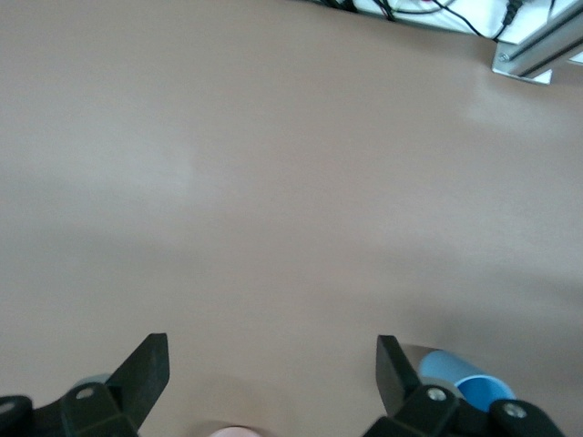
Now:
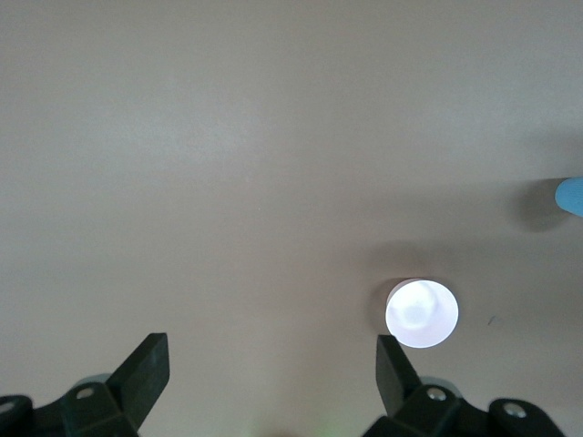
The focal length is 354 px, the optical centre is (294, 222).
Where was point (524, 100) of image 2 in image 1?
[401, 251]
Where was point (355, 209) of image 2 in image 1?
[186, 328]
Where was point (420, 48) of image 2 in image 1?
[296, 165]
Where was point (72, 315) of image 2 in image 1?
out of view
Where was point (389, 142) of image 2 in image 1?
[241, 260]
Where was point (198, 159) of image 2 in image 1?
[14, 223]
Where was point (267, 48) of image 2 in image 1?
[126, 121]
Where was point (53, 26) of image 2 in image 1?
out of view
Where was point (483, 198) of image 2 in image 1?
[338, 350]
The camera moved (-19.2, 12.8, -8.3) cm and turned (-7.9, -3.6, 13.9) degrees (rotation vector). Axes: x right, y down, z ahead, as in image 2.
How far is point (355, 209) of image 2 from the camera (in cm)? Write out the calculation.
In image 1: (186, 328)
Lens distortion: small
With the camera's turn undone = (186, 328) rotated by (7.9, 3.6, -13.9) degrees = (234, 295)
Disparity in x = 234 − 355 = -121 px
Pixels from centre = 234 − 294 = -60 px
Depth = (focal length × move right − pixels from centre × move ahead) ÷ disparity = (354 × (-19.2) − (-60) × (-8.3)) ÷ (-121) = (-6796.8 − 498) ÷ (-121) = -7294.8 ÷ (-121) = 60.3 cm
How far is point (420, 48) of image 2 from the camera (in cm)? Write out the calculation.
In image 1: (296, 165)
Lens distortion: small
With the camera's turn undone = (296, 165) rotated by (7.9, 3.6, -13.9) degrees = (298, 112)
Disparity in x = 298 − 420 = -122 px
Pixels from centre = 298 − 294 = 4 px
Depth = (focal length × move right − pixels from centre × move ahead) ÷ disparity = (354 × (-19.2) − 4 × (-8.3)) ÷ (-122) = (-6796.8 − (-33.2)) ÷ (-122) = -6763.6 ÷ (-122) = 55.4 cm
